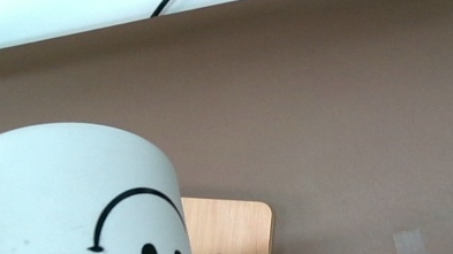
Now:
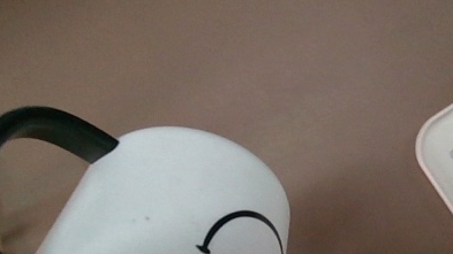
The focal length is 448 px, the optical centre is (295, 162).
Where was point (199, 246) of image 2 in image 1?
moved
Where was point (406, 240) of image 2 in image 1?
out of view
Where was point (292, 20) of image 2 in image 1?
out of view
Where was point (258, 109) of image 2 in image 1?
out of view
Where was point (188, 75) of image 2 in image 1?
out of view
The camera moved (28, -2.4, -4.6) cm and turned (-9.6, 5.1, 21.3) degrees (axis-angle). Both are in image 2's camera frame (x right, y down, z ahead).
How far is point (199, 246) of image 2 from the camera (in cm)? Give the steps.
Same point in image 1: it moved, so can't triangulate
Depth by eye ≈ 13.5 cm
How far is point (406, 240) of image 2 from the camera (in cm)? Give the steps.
Same point in image 1: out of view, so can't triangulate
Depth by eye ≈ 41.6 cm
